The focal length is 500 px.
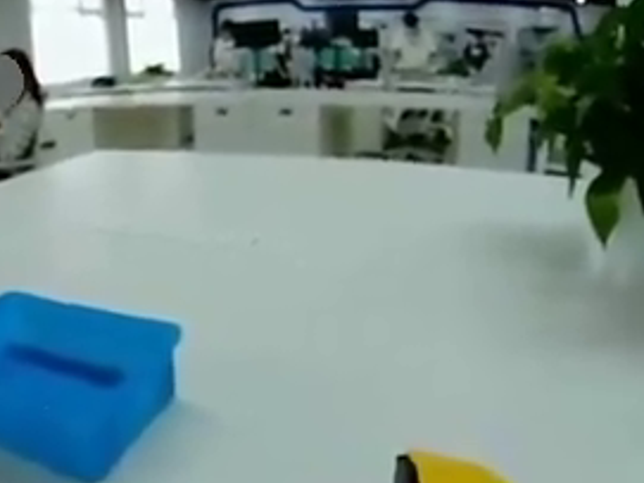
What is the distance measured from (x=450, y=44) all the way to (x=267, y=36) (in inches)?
82.45

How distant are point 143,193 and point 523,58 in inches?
115.91

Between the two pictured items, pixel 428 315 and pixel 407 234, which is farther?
pixel 407 234

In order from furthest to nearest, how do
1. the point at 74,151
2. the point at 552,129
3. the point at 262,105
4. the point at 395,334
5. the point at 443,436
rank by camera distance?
the point at 74,151
the point at 262,105
the point at 552,129
the point at 395,334
the point at 443,436

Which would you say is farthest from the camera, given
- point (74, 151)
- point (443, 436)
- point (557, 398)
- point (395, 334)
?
point (74, 151)

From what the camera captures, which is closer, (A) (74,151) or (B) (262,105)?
(B) (262,105)

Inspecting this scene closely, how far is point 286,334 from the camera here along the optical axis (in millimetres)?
433

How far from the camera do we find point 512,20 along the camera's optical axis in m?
5.106

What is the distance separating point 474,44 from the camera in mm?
5146

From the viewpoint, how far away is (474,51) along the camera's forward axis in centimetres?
516.5

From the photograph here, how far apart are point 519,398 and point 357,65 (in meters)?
5.460

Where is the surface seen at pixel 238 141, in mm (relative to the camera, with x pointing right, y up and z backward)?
(-476, 582, -2867)

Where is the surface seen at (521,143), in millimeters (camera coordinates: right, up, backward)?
(1100, 482, -2516)

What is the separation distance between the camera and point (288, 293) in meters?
0.507

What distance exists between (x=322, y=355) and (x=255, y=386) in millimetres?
68

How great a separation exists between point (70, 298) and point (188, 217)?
0.291m

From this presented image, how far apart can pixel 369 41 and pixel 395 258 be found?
525.5 centimetres

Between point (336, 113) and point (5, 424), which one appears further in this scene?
point (336, 113)

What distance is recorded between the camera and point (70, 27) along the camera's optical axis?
4778 millimetres

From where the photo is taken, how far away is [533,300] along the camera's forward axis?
0.506 m

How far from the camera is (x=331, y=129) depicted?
305.4 centimetres

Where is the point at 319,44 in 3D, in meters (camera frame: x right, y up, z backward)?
(0.070, 2.214, -5.442)

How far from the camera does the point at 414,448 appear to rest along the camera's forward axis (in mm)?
305
